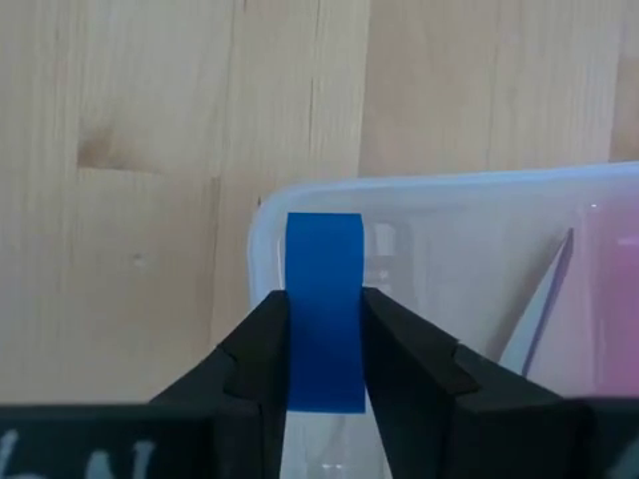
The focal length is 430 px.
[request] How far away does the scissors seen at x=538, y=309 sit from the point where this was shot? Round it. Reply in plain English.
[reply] Its depth is about 6 inches.
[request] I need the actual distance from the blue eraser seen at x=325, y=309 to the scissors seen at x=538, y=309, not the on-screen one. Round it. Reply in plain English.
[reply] It comes to 4 inches.
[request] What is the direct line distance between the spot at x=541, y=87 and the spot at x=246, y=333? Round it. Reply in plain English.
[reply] About 6 inches apart.
